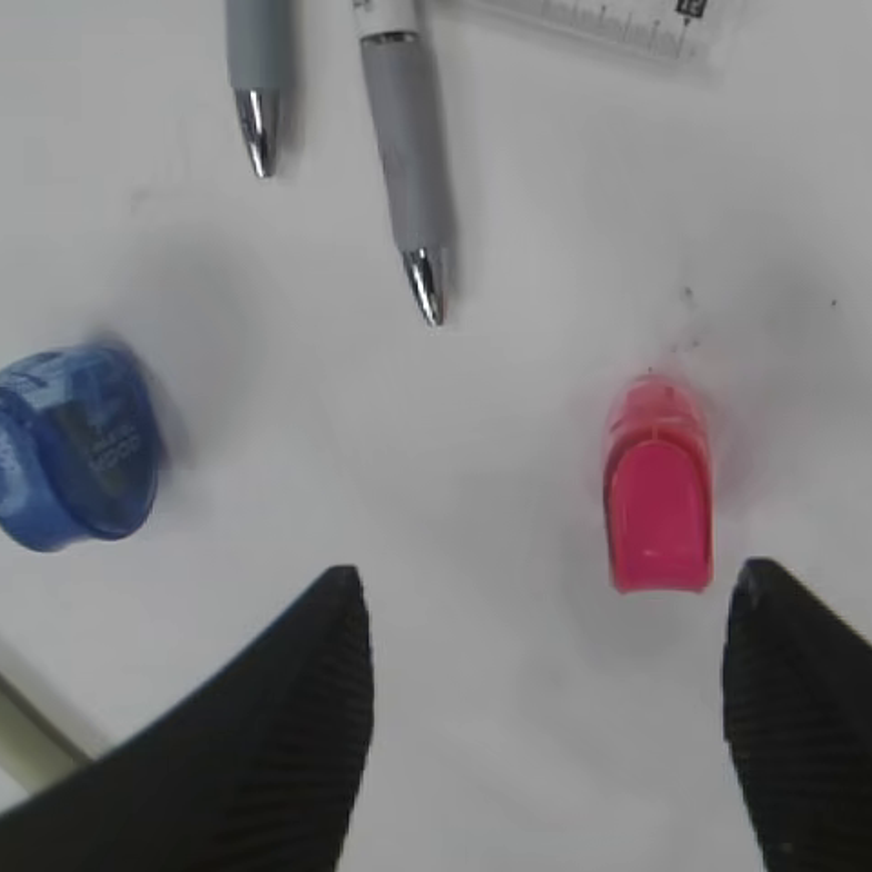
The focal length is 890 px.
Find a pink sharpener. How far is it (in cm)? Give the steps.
Pixel: (658, 500)
Endpoints: (604, 482), (713, 482)
Size in the image = 713 - 604 = 109 px
Physical size: about 1.9 cm
Distance = focal length * physical size / size in the image = 890 * 1.9 / 109 = 15.5 cm
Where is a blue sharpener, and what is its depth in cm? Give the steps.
Pixel: (68, 447)
Endpoints: (41, 353), (83, 539)
Size in the image = sqrt((83 - 41)^2 + (539 - 353)^2) = 191 px
Physical size: about 3.8 cm
Distance = focal length * physical size / size in the image = 890 * 3.8 / 191 = 17.7 cm
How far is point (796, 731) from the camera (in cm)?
9.2
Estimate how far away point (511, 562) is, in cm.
20.0
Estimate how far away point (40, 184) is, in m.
0.19
